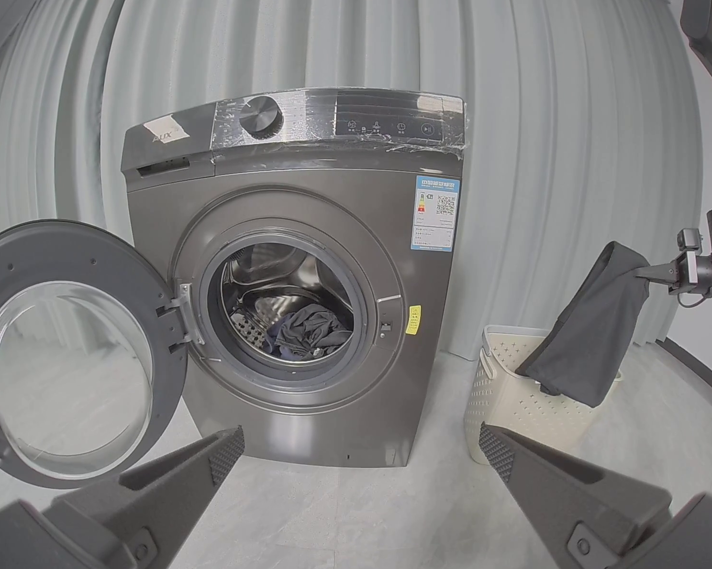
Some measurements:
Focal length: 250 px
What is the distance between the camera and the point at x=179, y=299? about 416 millimeters
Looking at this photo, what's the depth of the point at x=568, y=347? about 356 millimeters
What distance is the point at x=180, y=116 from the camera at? about 316 millimeters
